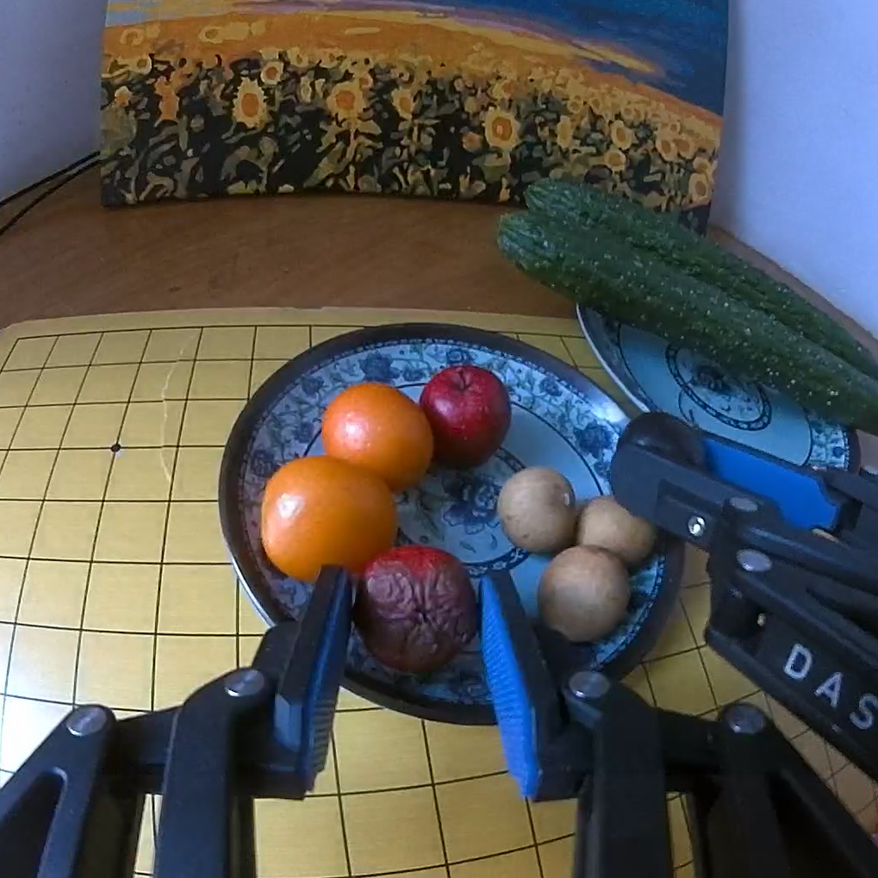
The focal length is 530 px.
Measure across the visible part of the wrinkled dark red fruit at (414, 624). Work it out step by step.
Real size ≈ 3.0 cm
Endpoints: (412, 674), (418, 545)
Size in pixels = √((418 - 412)² + (674 - 545)²) = 129 px
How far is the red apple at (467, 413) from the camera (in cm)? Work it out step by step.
Real size ≈ 3.3 cm
Endpoints: (453, 365), (482, 465)
Size in pixels = √((482 - 453)² + (465 - 365)²) = 104 px
Depth = focal length · real size / size in pixels = 530 · 3.3 / 104 = 16.8 cm
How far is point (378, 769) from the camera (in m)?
0.114
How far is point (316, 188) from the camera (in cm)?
31.7
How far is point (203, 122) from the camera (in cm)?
27.4
